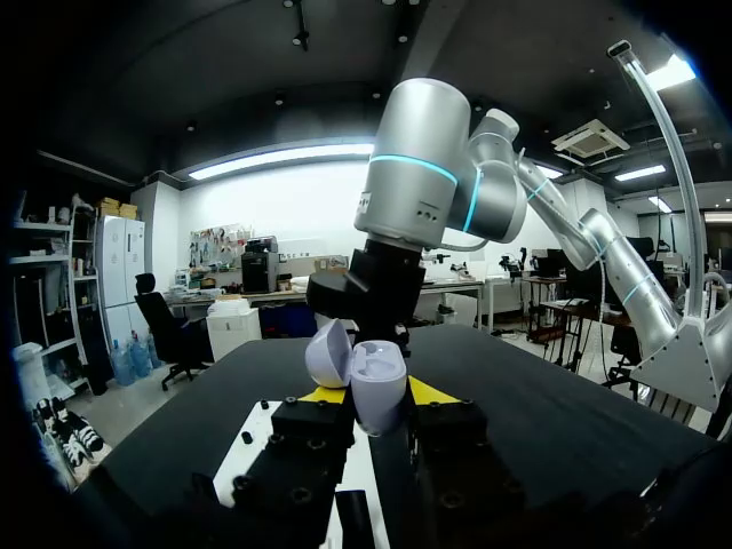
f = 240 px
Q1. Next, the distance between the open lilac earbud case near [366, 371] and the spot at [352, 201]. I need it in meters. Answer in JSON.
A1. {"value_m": 3.20}

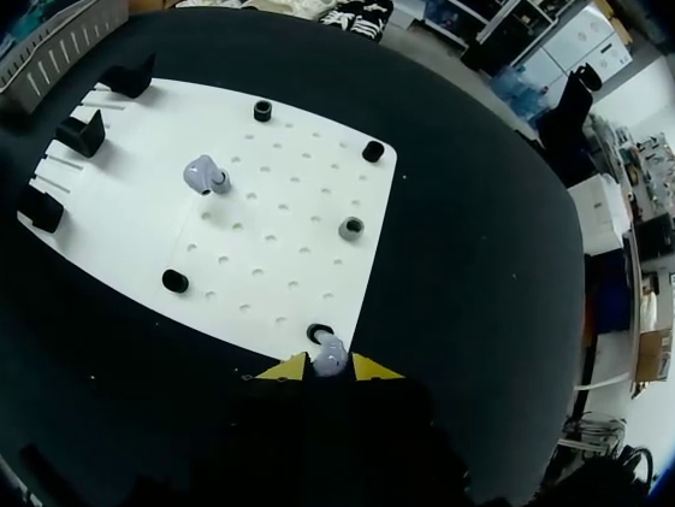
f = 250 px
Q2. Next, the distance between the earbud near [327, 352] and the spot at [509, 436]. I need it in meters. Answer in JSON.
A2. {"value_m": 0.24}

